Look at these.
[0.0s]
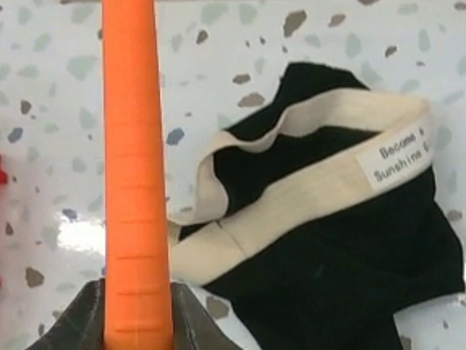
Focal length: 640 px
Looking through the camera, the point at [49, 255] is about 50.1 cm away.
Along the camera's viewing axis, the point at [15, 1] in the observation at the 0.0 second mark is 58.3 cm out.
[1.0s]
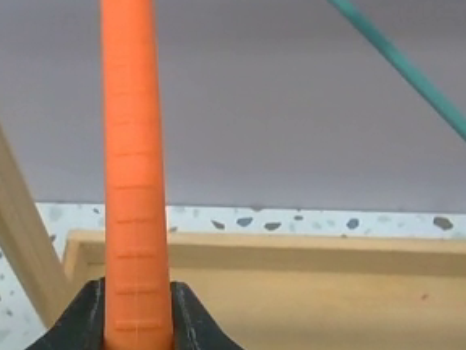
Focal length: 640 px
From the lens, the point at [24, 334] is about 66.4 cm away.
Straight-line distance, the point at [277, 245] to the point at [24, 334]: 29.0 cm.
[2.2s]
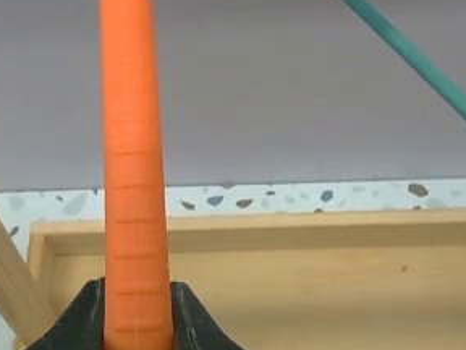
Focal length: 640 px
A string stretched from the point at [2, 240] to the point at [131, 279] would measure 38.3 cm.
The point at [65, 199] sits 72.0 cm from the camera.
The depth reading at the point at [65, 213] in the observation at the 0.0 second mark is 50.9 cm.
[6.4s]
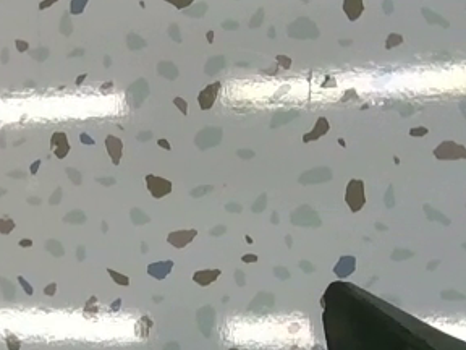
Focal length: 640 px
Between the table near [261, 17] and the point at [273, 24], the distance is 1.0 cm.
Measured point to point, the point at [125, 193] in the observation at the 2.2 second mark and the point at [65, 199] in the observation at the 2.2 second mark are 63.6 cm apart.
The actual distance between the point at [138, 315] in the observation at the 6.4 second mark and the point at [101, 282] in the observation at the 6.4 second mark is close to 3.5 cm.
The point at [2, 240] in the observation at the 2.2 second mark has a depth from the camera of 45.6 cm.
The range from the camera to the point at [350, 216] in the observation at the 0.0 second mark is 44.1 cm.
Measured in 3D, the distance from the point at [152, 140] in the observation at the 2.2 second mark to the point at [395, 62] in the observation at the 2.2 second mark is 50.9 cm.
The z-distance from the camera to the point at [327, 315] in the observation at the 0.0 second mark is 42.7 cm.
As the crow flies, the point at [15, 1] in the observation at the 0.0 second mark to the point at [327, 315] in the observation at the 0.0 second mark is 40.0 cm.
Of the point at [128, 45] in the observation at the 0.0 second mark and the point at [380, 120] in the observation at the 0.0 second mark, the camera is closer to the point at [128, 45] in the observation at the 0.0 second mark.
